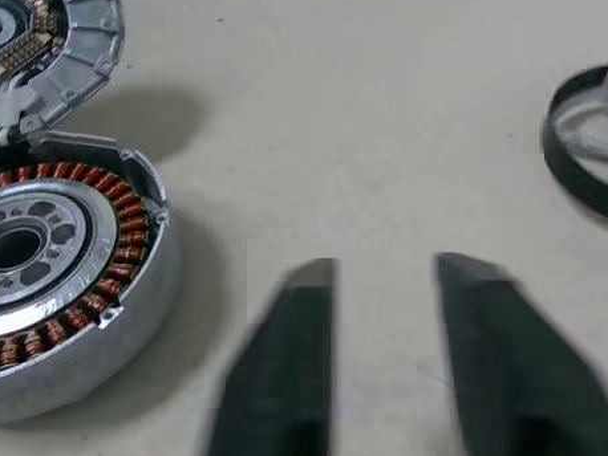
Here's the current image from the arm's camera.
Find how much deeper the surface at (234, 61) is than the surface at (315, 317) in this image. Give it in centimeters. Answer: 17.8 centimetres
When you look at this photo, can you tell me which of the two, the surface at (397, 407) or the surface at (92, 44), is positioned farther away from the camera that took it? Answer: The surface at (92, 44)
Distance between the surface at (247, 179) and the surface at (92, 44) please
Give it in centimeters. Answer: 7.5 centimetres
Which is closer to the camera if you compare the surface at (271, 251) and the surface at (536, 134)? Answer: The surface at (271, 251)
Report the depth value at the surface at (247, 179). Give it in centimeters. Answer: 20.6 centimetres
